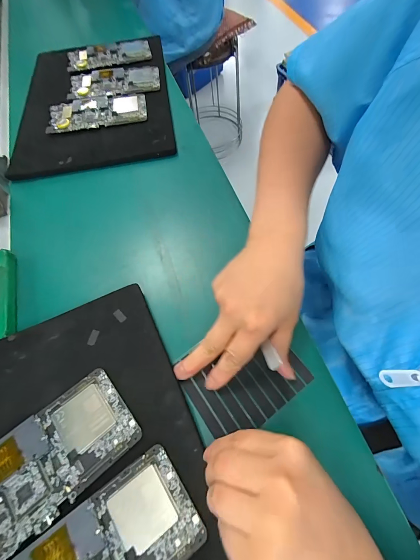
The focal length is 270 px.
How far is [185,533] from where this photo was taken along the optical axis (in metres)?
0.21

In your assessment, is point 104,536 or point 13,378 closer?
point 104,536

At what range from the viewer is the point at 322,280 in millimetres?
337

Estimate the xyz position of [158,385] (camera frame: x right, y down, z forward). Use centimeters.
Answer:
(-4.8, 9.5, 25.7)

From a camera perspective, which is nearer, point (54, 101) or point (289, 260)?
point (289, 260)

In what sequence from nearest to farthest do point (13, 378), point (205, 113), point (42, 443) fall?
point (42, 443)
point (13, 378)
point (205, 113)

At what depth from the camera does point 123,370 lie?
0.26 metres

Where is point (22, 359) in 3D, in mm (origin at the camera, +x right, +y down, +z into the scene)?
(-178, 74, 264)

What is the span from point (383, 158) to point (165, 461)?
29.0 cm

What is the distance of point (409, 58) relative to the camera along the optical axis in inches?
6.32

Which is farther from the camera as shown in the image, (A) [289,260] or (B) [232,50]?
(B) [232,50]

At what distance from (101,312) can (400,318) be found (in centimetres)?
26.1

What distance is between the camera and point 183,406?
0.25m

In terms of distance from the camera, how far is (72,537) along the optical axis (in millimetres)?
207

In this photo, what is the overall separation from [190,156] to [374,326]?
0.34 metres

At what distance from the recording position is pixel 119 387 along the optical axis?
25.5 centimetres

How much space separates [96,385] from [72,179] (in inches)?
11.33

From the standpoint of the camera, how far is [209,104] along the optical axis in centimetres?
137.6

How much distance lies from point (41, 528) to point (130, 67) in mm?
607

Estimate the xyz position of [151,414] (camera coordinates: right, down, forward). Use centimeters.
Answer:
(-5.1, 11.7, 24.6)

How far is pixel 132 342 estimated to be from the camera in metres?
0.27

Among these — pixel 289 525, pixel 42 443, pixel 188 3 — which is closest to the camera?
pixel 289 525

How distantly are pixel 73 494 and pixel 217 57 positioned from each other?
3.929ft
